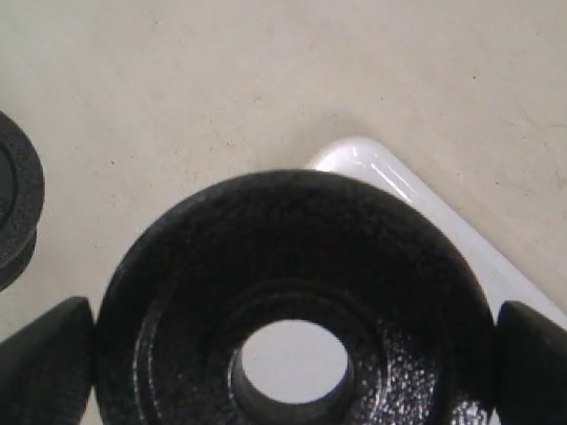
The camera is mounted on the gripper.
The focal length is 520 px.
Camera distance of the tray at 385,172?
32.0 cm.
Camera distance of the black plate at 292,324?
10.2 cm.
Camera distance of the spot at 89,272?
40.6 cm.
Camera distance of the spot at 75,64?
47.9 cm.
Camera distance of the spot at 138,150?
41.9 cm.
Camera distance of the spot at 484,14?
32.2 cm.
